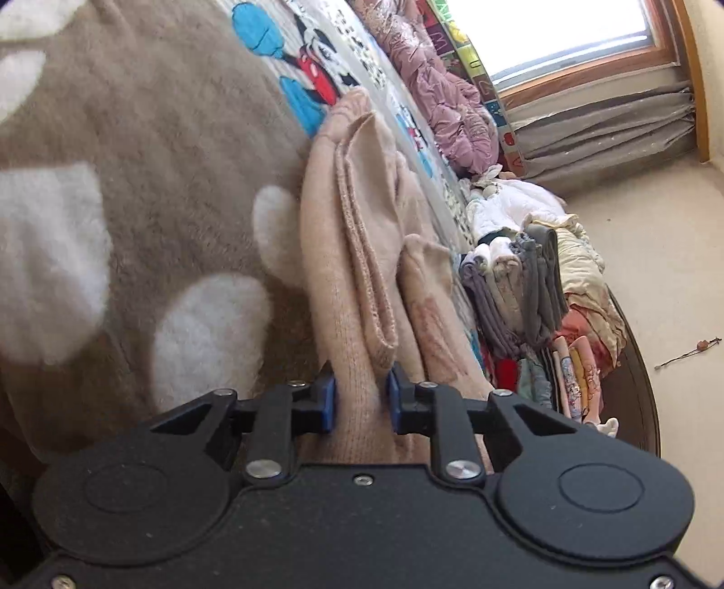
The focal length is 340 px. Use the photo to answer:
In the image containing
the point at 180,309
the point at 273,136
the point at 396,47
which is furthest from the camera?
the point at 396,47

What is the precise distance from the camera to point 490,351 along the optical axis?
28.03 inches

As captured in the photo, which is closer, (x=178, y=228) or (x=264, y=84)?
(x=178, y=228)

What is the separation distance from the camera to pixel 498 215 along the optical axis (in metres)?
1.150

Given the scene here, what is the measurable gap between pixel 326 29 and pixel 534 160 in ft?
5.431

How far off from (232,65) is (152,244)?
165mm

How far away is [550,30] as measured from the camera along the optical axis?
1232mm

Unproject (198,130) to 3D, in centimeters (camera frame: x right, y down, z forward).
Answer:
(-9.0, -8.7, 15.1)

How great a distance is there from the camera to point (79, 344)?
7.8cm

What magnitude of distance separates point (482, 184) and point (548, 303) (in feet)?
3.046

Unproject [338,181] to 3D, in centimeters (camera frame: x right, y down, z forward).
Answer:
(-1.6, -6.9, 20.3)

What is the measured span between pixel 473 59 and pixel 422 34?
311mm

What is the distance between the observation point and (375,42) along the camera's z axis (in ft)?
3.291

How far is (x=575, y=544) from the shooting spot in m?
0.034

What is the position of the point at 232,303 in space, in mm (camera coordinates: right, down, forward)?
(-61, 6, 148)

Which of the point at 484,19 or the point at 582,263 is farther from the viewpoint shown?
the point at 484,19

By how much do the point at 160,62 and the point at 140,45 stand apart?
0.018 m

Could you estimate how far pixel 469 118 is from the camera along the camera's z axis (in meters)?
1.403

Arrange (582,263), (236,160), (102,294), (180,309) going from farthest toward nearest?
(582,263) > (236,160) > (180,309) > (102,294)

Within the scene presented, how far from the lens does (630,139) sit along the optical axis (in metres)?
1.416

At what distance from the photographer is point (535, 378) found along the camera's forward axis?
2.091 feet

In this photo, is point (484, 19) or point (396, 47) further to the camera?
point (484, 19)

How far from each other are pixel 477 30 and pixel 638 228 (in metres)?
1.397
